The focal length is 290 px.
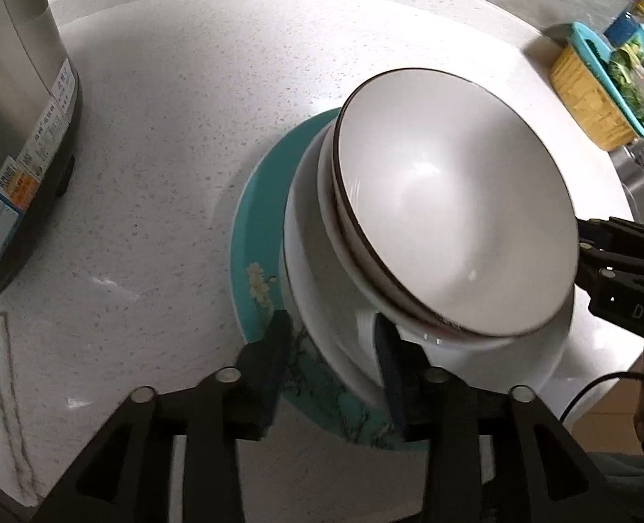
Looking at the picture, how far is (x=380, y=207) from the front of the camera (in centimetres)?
13.3

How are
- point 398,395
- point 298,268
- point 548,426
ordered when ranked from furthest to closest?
point 298,268 → point 398,395 → point 548,426

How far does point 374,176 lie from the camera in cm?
13.4

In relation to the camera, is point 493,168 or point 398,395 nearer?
point 398,395

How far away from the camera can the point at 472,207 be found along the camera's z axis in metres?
0.144

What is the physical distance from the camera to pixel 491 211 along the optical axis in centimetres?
14.3

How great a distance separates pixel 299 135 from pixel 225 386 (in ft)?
0.529

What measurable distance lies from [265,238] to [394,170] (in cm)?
7.9

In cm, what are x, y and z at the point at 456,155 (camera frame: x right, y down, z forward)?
(7.7, -6.0, 14.8)

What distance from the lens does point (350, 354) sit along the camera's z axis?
117mm

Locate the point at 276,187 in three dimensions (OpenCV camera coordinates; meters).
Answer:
(-0.027, -0.044, 0.171)

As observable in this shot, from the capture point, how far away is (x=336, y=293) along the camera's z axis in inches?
4.74

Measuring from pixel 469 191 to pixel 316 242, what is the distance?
0.092 metres

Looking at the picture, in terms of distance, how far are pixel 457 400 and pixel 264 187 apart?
5.95 inches

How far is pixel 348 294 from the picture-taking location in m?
0.120

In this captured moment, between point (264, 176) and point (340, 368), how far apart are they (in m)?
0.120

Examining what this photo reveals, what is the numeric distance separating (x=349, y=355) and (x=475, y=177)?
11.9 centimetres

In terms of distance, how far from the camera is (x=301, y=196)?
13.0 centimetres

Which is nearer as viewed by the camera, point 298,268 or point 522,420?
point 522,420

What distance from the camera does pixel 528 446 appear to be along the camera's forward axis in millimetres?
45

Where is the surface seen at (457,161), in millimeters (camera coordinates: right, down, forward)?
(77, -57, 147)

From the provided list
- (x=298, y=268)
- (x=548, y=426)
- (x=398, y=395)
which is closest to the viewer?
(x=548, y=426)

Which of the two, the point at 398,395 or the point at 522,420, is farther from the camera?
the point at 398,395
